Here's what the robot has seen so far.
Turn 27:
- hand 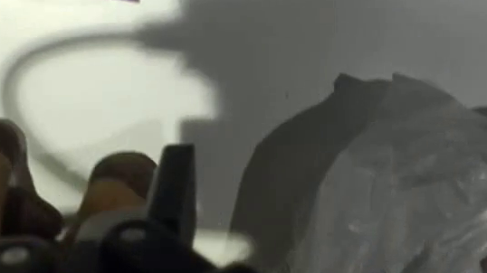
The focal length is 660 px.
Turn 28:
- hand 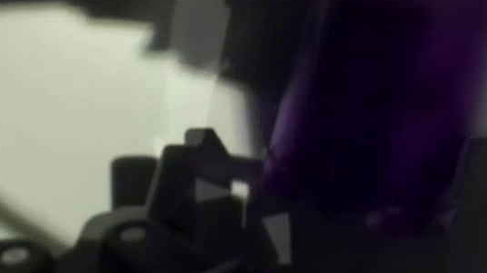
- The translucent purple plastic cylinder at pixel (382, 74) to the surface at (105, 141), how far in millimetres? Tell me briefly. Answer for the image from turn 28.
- Close to 82 millimetres.
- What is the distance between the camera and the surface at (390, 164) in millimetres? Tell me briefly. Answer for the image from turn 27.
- That's 304 millimetres.
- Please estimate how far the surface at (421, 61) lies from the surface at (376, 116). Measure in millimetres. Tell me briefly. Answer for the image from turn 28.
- My estimate is 14 millimetres.
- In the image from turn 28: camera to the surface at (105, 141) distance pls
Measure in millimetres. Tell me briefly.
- Somewhere near 181 millimetres.
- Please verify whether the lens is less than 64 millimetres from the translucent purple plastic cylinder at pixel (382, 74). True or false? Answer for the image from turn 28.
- false
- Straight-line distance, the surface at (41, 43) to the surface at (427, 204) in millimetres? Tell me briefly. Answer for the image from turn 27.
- approx 202 millimetres
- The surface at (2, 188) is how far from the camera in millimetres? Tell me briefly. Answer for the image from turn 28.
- It's 185 millimetres away.
